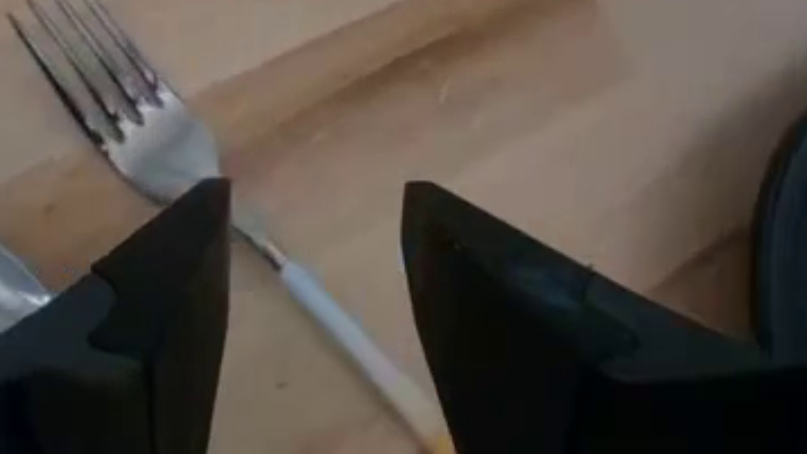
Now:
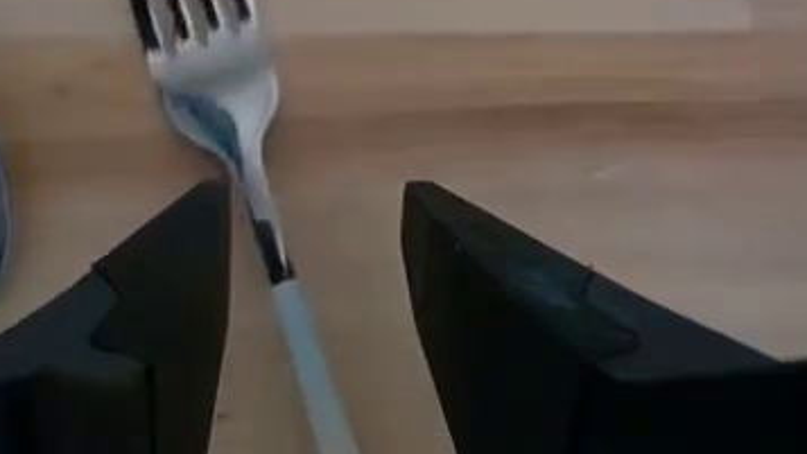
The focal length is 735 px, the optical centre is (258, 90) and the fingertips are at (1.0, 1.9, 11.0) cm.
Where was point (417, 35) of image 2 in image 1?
[284, 53]
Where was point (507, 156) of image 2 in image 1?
[381, 110]
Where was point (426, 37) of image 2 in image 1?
[291, 52]
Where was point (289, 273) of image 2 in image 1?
[284, 260]
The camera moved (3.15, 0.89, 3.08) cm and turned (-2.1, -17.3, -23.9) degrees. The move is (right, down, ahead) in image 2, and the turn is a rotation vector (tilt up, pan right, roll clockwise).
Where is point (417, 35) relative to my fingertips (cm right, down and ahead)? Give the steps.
Match in image 1: (284, 53)
Lens distortion: small
With the camera's turn undone = (284, 53) rotated by (2.1, 17.3, 23.9) degrees = (529, 86)
Disparity in x = 529 - 417 = 112 px
Pixels from centre = 529 - 258 = 271 px
Depth = (focal length * move right - pixels from centre * move ahead) / disparity = (735 * 3.15 - 271 * 3.08) / 112 = (2315.25 - 834.68) / 112 = 1480.57 / 112 = 13.2 cm
Right of the camera = (x - centre x) * depth / focal length = (417 - 258) * 13.2 / 735 = 2.9 cm
Down from the camera = (y - centre y) * depth / focal length = (35 - 90) * 13.2 / 735 = -1.0 cm
From the fingertips = (right, down, depth) - fingertips = (2.9, -1.0, 13.2) - (1.0, 1.9, 11.0) = (1.9, -2.9, 2.2) cm
Between the fingers? no
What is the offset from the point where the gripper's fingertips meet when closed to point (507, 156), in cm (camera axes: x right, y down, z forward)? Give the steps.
Match in image 1: (381, 110)
Lens distortion: small
With the camera's turn undone = (381, 110) rotated by (2.1, 17.3, 23.9) degrees = (606, 186)
Disparity in x = 606 - 507 = 99 px
Pixels from centre = 606 - 258 = 348 px
Depth = (focal length * move right - pixels from centre * move ahead) / disparity = (735 * 3.15 - 348 * 3.08) / 99 = (2315.25 - 1071.84) / 99 = 1243.41 / 99 = 12.6 cm
Right of the camera = (x - centre x) * depth / focal length = (507 - 258) * 12.6 / 735 = 4.3 cm
Down from the camera = (y - centre y) * depth / focal length = (156 - 90) * 12.6 / 735 = 1.1 cm
From the fingertips = (right, down, depth) - fingertips = (4.3, 1.1, 12.6) - (1.0, 1.9, 11.0) = (3.3, -0.8, 1.6) cm
Between the fingers? no
